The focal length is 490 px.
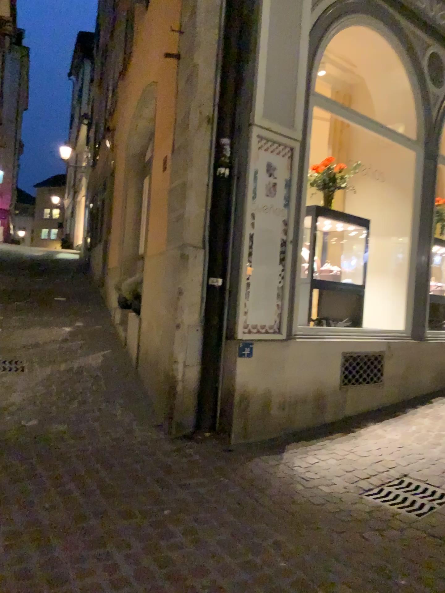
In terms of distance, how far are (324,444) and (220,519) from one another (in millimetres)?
1550

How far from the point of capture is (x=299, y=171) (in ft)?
13.1

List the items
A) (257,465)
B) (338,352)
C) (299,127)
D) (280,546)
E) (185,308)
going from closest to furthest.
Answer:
(280,546) < (257,465) < (185,308) < (299,127) < (338,352)

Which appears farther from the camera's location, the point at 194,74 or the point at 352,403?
the point at 352,403

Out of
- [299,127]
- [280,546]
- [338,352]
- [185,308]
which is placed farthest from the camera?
[338,352]

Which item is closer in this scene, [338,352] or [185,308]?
[185,308]

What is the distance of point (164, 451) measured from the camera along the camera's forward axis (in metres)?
3.27

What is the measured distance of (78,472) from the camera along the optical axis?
9.24 feet

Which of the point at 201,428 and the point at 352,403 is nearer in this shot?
the point at 201,428

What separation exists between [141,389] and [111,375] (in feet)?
1.47

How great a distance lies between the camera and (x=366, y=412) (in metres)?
4.76

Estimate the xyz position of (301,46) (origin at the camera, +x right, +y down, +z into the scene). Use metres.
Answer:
(0.64, -1.96, 3.97)

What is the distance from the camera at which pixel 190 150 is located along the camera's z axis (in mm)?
3867

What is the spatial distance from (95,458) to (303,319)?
2256 millimetres

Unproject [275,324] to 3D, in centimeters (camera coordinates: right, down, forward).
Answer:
(44, 28, 399)

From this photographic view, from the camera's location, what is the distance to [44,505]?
2430mm

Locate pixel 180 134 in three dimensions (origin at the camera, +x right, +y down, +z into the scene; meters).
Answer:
(-0.33, -1.26, 4.01)

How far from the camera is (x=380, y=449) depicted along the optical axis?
3.73 metres

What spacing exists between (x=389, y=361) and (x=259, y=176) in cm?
241

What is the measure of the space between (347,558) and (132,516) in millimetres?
1013

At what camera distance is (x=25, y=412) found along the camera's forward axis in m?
3.70

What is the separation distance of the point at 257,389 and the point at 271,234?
1.22 m

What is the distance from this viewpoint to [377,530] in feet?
8.13
